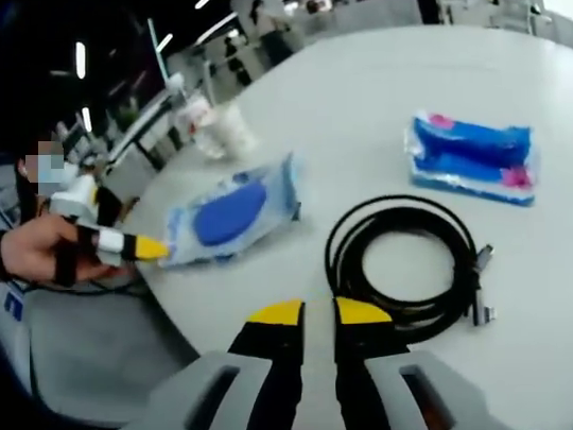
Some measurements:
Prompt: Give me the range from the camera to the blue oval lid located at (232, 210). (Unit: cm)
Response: 25.5 cm

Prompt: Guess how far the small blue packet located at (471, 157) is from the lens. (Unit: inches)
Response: 5.9 in

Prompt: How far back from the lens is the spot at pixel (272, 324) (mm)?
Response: 82 mm

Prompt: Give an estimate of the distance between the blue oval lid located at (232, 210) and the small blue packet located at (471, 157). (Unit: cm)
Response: 25.7 cm

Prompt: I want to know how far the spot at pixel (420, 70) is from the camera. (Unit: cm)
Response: 30.4 cm

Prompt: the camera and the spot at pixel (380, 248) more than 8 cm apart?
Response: Yes

